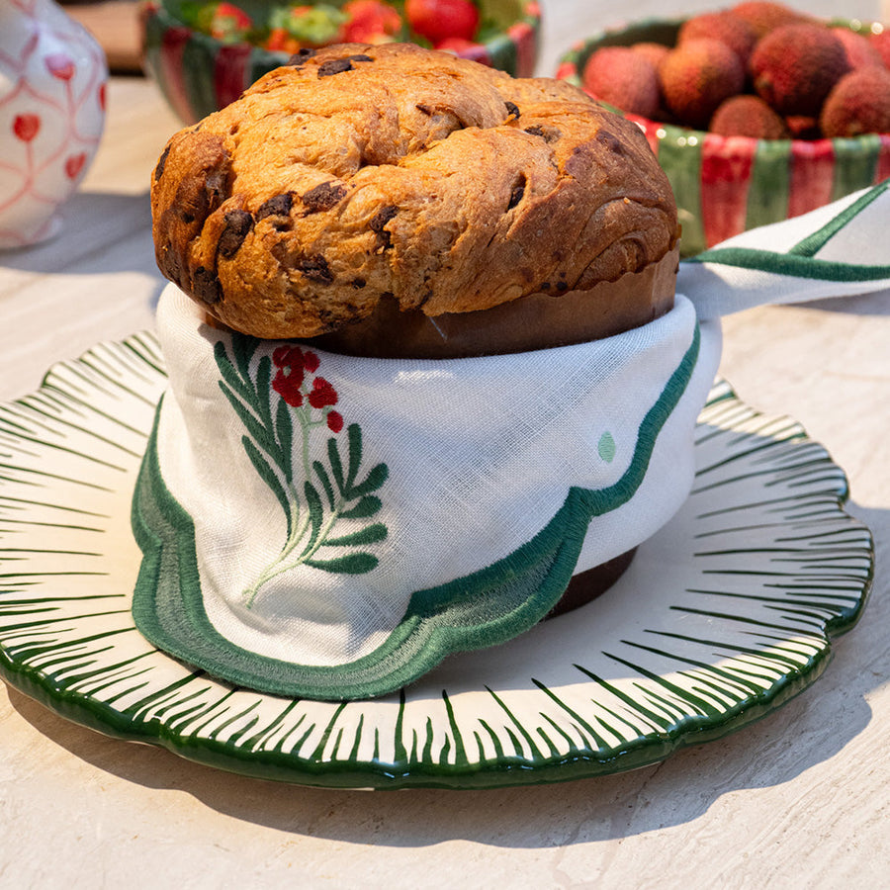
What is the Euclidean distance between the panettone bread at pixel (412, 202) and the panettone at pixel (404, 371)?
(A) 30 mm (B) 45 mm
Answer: (B) 45 mm
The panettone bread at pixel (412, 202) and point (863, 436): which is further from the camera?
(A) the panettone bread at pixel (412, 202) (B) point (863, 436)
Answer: (B) point (863, 436)
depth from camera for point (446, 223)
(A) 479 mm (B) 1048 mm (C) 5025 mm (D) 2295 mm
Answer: (A) 479 mm
